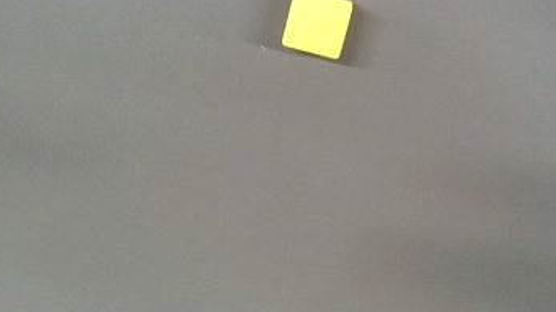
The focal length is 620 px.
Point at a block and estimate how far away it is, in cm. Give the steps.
Pixel: (321, 16)
Edges: (289, 16), (346, 30)
Apparent size = sqrt((346 - 289)**2 + (30 - 16)**2) = 59 px
Physical size ~ 4.9 cm
Depth = focal length * physical size / apparent size = 620 * 4.9 / 59 = 51.5 cm
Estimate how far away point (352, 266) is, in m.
0.61
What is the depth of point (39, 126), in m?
0.58
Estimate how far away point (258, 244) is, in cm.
60.4
